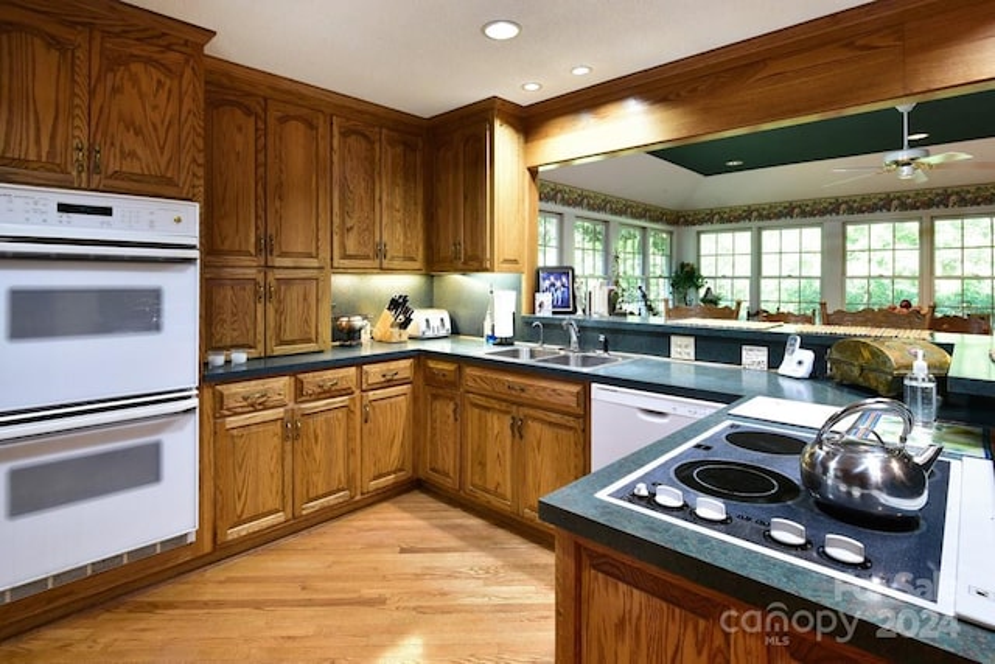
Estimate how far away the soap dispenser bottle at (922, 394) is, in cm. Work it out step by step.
Edges: (917, 348), (921, 427)
True size ~ 22.5 cm
Size in the image = sqrt((921 - 917)**2 + (427 - 348)**2) = 79 px
Focal length ~ 540 px
Distance from the camera = focal length * true size / size in the image = 540 * 22.5 / 79 = 153.8 cm
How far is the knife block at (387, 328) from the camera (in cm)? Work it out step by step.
Edges: (371, 333), (408, 333)
True size ~ 24.9 cm
Size in the image = 408 - 371 = 37 px
Distance from the camera = focal length * true size / size in the image = 540 * 24.9 / 37 = 363.4 cm
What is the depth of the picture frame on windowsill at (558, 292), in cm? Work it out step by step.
Edges: (556, 265), (556, 314)
True size ~ 31.4 cm
Size in the image = 314 - 265 = 49 px
Distance from the camera = focal length * true size / size in the image = 540 * 31.4 / 49 = 346.0 cm
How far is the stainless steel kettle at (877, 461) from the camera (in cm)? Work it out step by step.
Edges: (801, 452), (941, 452)
True size ~ 23.8 cm
Size in the image = 941 - 801 = 140 px
Distance from the camera = focal length * true size / size in the image = 540 * 23.8 / 140 = 91.8 cm
